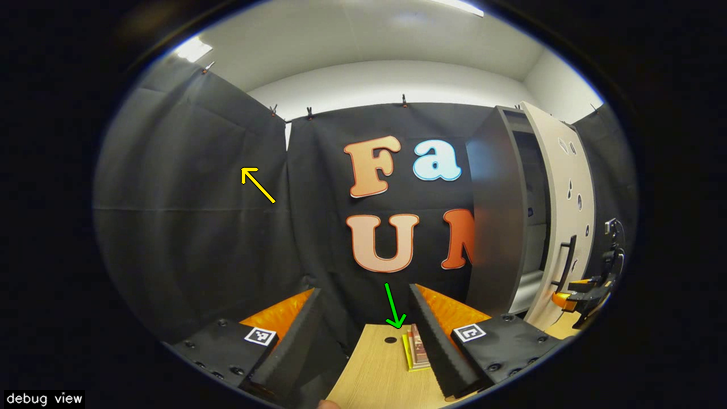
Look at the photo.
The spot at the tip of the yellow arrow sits 0.58 m from the camera.
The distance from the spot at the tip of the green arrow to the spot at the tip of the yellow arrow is 1.09 m.
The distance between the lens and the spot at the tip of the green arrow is 0.73 m.
